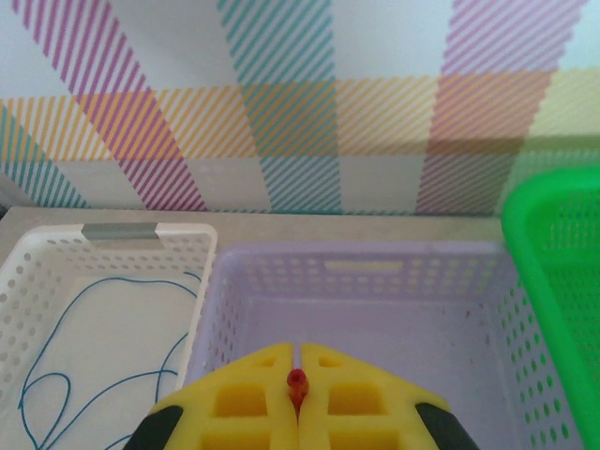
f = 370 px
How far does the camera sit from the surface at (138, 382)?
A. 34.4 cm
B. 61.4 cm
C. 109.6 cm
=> A.
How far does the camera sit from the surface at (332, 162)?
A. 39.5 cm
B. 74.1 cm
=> A.
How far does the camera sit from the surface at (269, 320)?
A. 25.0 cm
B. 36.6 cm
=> B.
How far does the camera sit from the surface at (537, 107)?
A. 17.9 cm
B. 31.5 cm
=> B.
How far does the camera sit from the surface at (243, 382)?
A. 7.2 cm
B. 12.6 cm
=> A.
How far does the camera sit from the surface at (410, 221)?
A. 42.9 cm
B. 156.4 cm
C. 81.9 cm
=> A.
